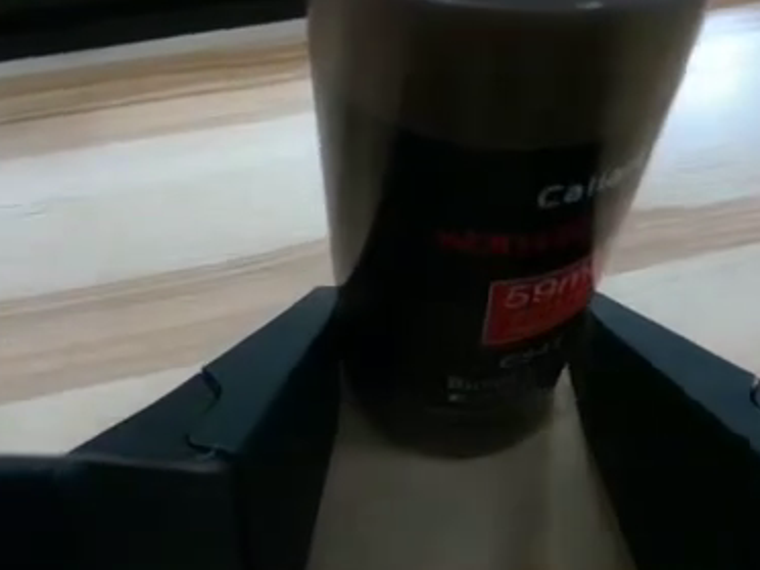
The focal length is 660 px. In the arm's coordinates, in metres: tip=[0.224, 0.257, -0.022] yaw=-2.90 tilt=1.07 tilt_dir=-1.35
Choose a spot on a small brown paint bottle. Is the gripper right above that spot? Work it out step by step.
Small brown paint bottle: at (503, 150)
Spot straight below the gripper: (456, 334)
Error right in the image ≈ -0.002 m
Error up in the image ≈ -0.015 m, ignoring height (the point only appears above the landing spot because of the viewpoint)
Image right, in the arm's axes = (cos(yaw), sin(yaw)) = (cos(-2.90), sin(-2.90)) = (-0.971, -0.239)
Image up, in the arm's axes = (-sin(yaw), cos(yaw)) = (0.239, -0.971)
Move = error right × image right + error up × image up = -0.002 × (-0.971, -0.239) + (-0.015) × (0.239, -0.971) = (-0.002, 0.015) m
New position = tip + move = (0.224, 0.257) + (-0.002, 0.015) = (0.222, 0.272) m
Distance to move = √((-0.002)² + 0.015²) = 0.015 m
Lined up (within 0.02 m)? 0.015 < 0.02, so yes
